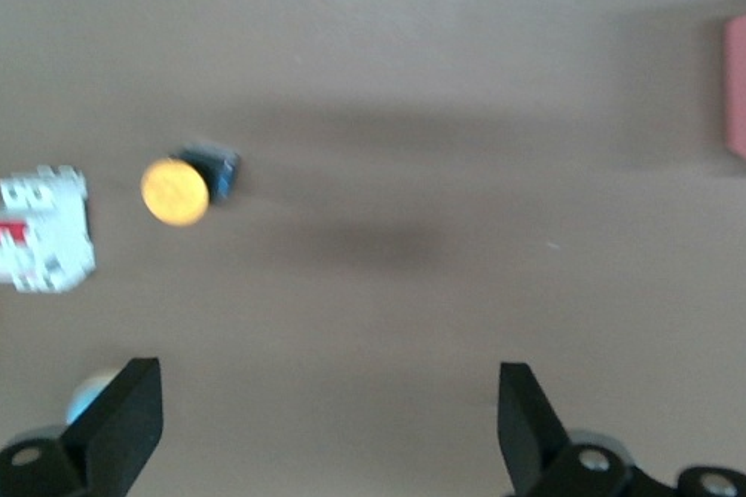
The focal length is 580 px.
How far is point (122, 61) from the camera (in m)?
0.408
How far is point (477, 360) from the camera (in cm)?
44.9
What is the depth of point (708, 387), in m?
0.446
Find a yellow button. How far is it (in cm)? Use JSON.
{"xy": [173, 186], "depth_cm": 34.7}
